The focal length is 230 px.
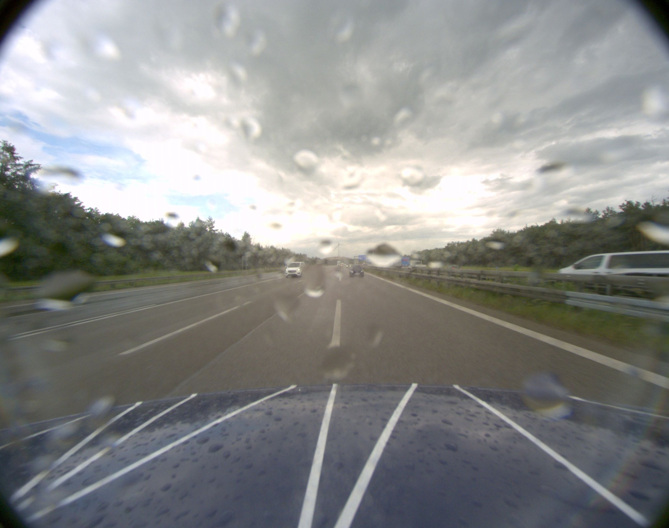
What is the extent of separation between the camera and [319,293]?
13.1 metres

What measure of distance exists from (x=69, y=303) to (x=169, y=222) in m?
56.4

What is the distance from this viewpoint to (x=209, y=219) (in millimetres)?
58929

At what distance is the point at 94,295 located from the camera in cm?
1607

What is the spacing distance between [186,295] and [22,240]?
20259 mm

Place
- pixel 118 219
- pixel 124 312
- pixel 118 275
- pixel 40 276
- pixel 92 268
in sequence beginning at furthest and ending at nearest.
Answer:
1. pixel 118 219
2. pixel 118 275
3. pixel 92 268
4. pixel 40 276
5. pixel 124 312

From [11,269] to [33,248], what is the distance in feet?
10.8

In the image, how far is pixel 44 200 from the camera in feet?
74.9

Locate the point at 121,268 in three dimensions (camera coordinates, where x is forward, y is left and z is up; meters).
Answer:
(30.36, 27.74, -0.26)

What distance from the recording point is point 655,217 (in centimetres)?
3694

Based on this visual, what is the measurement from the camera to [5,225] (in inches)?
817

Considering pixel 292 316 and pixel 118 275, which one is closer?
pixel 292 316

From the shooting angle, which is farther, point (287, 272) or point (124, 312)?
point (287, 272)

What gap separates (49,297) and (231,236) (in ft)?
197

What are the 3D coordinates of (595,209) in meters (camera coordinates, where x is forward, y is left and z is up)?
(49.10, -54.32, 11.99)

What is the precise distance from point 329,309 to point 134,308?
866 cm

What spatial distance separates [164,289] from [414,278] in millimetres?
20161

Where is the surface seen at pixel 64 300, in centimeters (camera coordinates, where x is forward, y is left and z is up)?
(1361, 1570, -196)

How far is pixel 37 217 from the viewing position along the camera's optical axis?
22712mm

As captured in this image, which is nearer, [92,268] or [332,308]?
[332,308]

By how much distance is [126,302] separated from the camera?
11989 mm

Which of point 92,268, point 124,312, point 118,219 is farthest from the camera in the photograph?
point 118,219

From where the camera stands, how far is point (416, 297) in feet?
35.5
